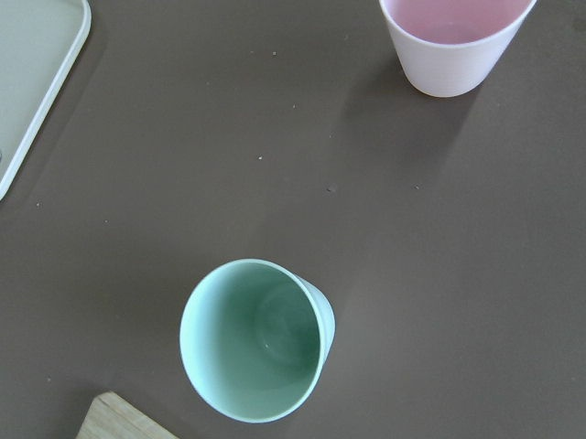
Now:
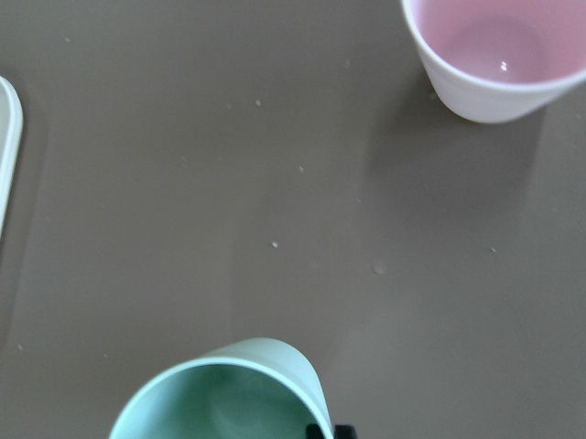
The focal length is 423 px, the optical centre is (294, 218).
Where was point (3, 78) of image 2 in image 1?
out of view
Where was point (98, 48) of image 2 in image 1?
out of view
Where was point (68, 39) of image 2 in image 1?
out of view
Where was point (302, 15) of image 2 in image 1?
out of view
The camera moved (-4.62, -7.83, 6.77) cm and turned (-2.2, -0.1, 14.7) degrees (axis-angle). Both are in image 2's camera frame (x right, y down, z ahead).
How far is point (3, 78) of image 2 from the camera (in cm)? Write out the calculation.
Match in image 1: out of view, so can't triangulate
Estimated depth ≈ 31.3 cm
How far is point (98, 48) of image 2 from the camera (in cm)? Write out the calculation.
Match in image 1: out of view, so can't triangulate
Estimated depth ≈ 29.1 cm
